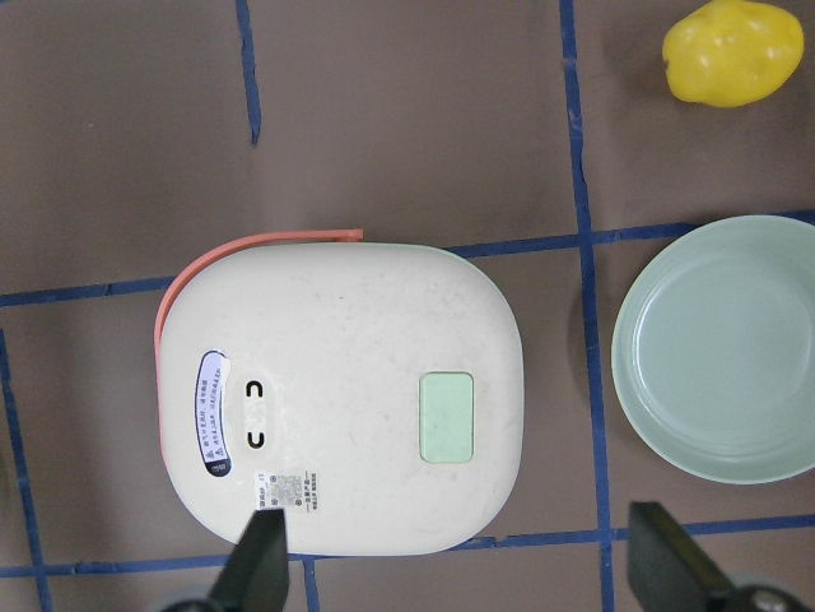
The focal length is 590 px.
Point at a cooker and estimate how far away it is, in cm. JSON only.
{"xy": [345, 395], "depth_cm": 28.7}
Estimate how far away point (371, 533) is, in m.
0.296
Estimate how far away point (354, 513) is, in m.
0.293
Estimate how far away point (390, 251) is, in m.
0.295
